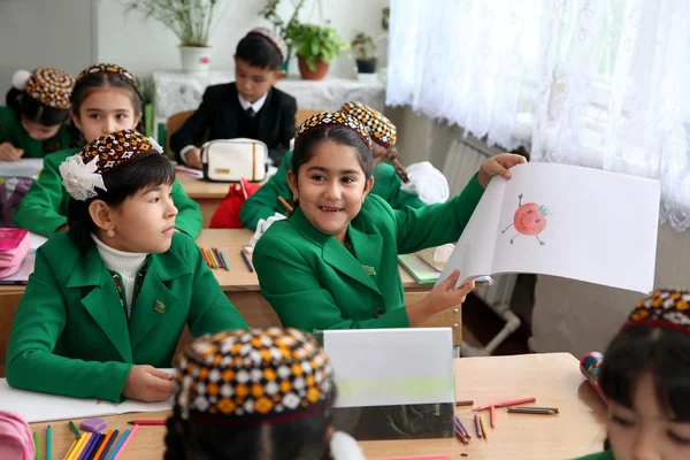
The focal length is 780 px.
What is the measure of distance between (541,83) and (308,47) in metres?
2.50

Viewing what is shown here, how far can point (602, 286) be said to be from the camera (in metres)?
2.98

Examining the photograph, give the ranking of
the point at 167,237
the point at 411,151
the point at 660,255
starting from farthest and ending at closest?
the point at 411,151, the point at 660,255, the point at 167,237

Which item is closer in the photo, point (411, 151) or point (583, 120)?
point (583, 120)

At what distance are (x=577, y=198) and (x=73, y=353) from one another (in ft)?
3.65

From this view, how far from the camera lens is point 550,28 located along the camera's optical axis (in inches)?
120

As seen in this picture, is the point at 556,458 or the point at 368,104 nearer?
the point at 556,458

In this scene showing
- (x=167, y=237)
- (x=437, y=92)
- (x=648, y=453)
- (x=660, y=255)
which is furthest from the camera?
(x=437, y=92)

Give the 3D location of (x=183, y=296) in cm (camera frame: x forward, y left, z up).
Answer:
(173, 36, -15)

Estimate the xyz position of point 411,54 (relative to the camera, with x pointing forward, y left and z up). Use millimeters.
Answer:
(4961, -421, 1118)

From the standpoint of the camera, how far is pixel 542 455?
134 cm

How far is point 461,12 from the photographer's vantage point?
403cm

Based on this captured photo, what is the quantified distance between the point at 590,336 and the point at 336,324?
1762 mm

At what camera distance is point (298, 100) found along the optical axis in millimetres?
5348

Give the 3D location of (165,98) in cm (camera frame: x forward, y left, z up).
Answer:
(514, 119, 87)

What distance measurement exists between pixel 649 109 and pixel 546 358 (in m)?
1.19

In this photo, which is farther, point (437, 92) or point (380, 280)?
point (437, 92)

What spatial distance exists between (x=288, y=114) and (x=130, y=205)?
2.67 meters

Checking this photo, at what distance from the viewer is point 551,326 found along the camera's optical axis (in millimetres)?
3422

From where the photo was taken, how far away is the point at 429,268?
2488mm

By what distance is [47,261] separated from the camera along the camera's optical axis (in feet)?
5.37

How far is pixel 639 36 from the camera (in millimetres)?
2539

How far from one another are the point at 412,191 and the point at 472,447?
1.47 meters
